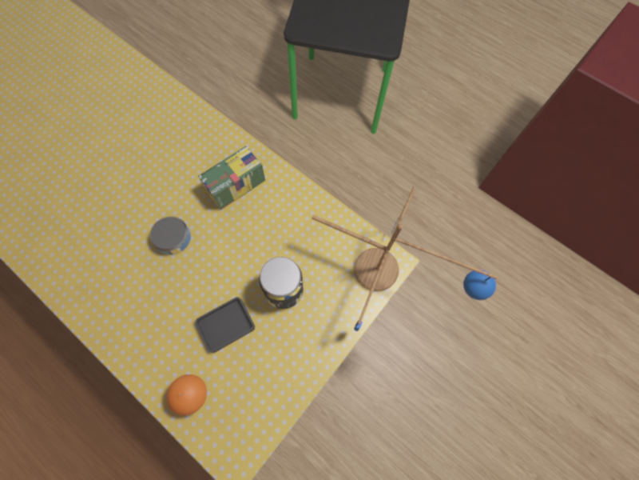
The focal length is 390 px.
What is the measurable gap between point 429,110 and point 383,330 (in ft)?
3.58

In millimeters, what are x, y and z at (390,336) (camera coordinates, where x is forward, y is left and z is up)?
(1487, -276, -371)

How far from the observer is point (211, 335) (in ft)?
2.69

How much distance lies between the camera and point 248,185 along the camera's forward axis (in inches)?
36.29

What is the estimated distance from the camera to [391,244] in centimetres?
71.4

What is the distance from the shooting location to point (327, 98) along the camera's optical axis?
188.9 cm

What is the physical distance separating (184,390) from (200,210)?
1.340 feet

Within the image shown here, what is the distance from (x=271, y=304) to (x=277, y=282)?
10.8cm

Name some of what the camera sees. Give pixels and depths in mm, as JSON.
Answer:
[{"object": "ball", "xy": [478, 286], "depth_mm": 691}, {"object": "jar", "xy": [281, 282], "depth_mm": 747}, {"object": "tray", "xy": [224, 325], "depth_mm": 830}, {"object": "box", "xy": [232, 178], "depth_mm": 877}]

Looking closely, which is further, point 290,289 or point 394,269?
point 394,269

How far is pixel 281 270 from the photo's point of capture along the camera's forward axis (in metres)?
0.76

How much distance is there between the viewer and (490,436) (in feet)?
4.49

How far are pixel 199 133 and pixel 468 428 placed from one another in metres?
1.32

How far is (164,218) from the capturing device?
881 millimetres

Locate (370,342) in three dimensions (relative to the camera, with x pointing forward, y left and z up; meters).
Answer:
(1.476, -0.194, -0.393)

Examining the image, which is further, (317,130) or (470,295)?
(317,130)

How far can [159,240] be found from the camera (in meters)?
0.86
